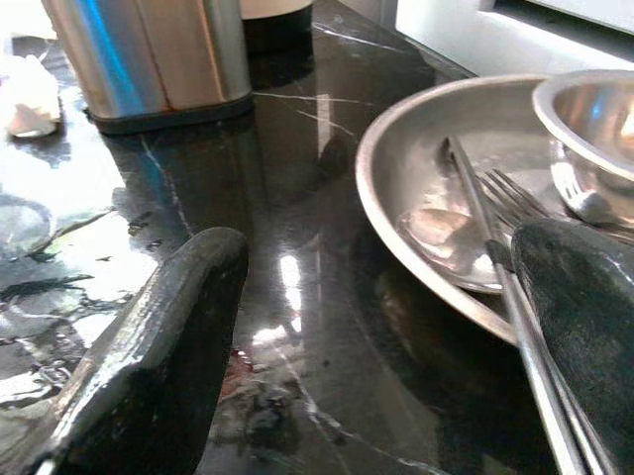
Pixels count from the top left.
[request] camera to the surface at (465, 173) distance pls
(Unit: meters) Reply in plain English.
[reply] Measured from the camera, the surface at (465, 173) is 0.189 m away.
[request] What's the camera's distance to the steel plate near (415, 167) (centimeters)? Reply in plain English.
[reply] The distance between the lens and the steel plate near (415, 167) is 19.2 cm.
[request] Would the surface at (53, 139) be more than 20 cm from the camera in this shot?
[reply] yes
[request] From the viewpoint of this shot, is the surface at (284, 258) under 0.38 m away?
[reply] yes
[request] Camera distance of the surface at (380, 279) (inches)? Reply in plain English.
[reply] The distance between the lens and the surface at (380, 279) is 6.5 in.
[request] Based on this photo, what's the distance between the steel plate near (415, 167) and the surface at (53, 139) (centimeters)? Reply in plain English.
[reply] The surface at (53, 139) lies at a distance from the steel plate near (415, 167) of about 24.4 cm.
